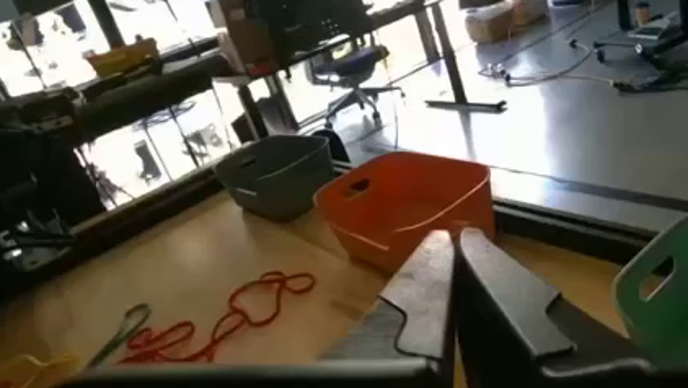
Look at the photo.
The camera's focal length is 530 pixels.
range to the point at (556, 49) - 3.9 metres
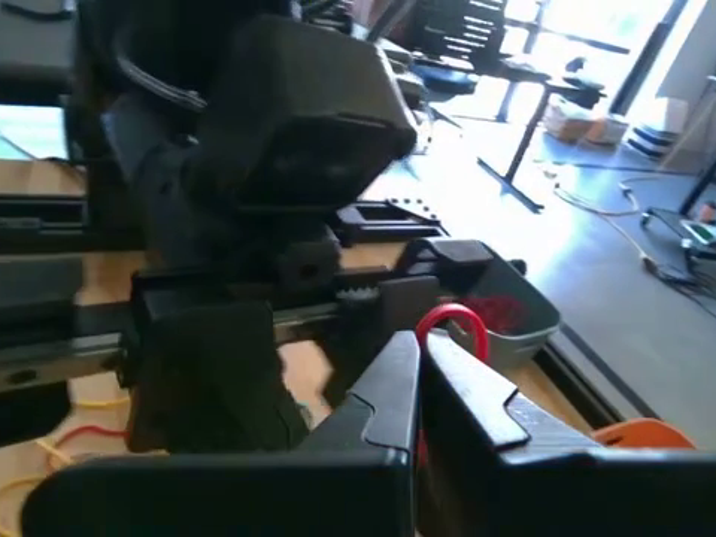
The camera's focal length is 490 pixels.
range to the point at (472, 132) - 3.8 metres
